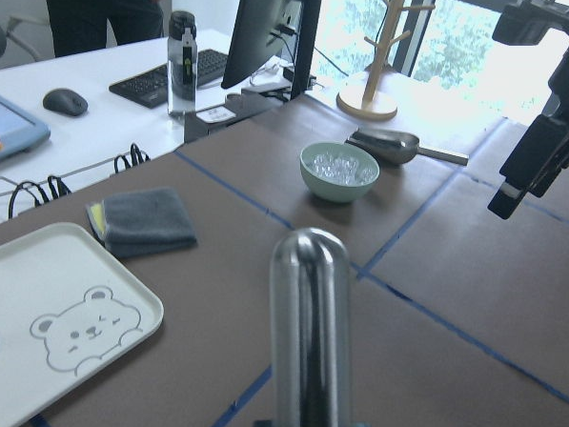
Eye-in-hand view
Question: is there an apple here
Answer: no

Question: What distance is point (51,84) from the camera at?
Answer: 113.0 centimetres

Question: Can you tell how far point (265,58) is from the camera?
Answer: 110.1 centimetres

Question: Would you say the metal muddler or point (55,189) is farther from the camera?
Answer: point (55,189)

